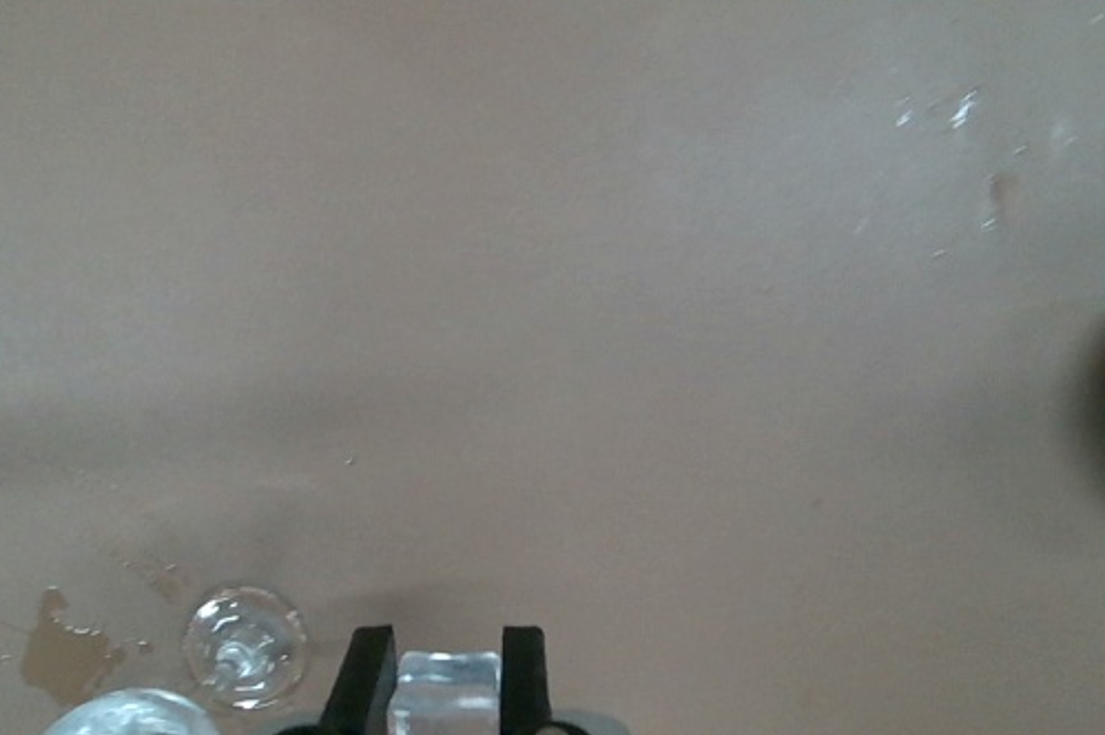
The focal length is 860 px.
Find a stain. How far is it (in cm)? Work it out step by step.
Pixel: (67, 663)
Edge pixels: (33, 628), (98, 685)
Span in the image = √((98 − 33)² + (685 − 628)²) = 86 px
Real span ≈ 4.8 cm
Distance = focal length × real span / span in the image = 860 × 4.8 / 86 = 48.0 cm
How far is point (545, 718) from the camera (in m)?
0.123
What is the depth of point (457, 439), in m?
0.456
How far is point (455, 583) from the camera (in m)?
0.463
